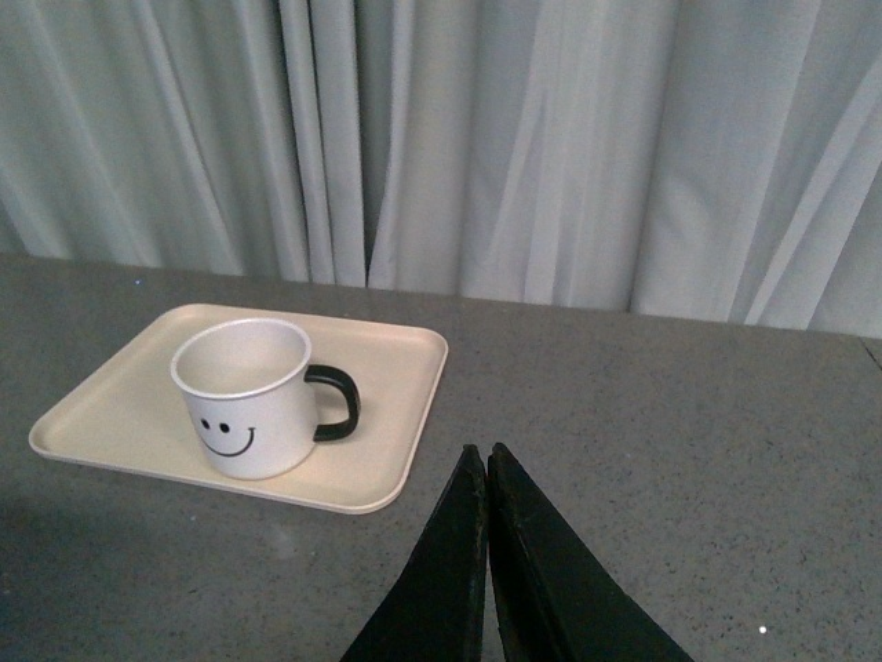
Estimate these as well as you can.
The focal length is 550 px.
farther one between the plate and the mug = plate
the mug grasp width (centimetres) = 8.9
